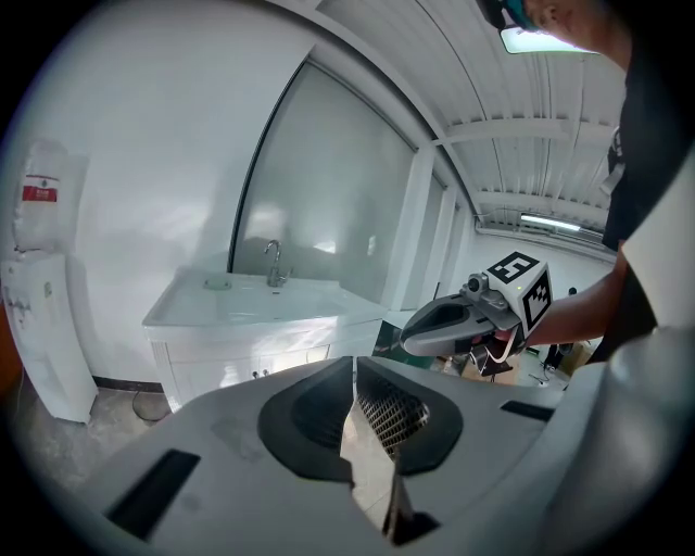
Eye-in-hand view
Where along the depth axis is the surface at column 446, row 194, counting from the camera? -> 2.373 m or so.
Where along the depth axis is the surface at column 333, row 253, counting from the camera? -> 1.333 m or so.
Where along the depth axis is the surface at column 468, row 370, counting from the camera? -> 1.506 m or so.
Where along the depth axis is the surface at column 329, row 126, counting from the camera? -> 1.014 m or so.
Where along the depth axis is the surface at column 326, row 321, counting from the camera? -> 0.634 m or so.
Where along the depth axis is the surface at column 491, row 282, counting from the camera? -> 0.172 m or so.
